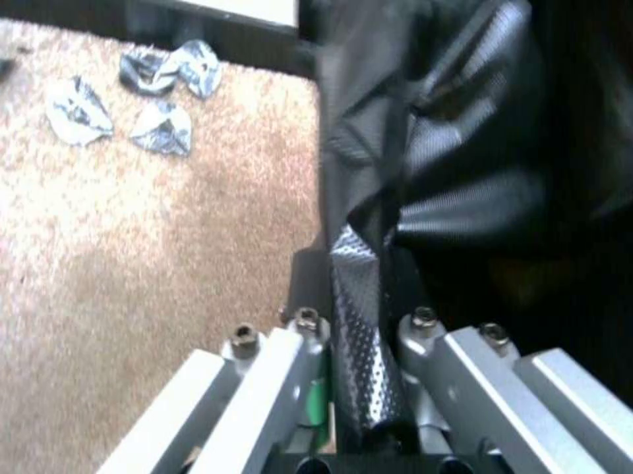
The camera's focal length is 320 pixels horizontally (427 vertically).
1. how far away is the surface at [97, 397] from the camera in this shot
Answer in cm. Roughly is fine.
~26 cm
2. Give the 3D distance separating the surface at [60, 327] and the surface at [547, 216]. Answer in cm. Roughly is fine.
~35 cm
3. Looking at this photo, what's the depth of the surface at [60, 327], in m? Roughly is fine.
~0.27 m
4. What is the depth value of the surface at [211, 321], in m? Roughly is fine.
~0.31 m
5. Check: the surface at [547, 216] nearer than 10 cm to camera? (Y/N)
N
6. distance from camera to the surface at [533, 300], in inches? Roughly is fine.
~6 in
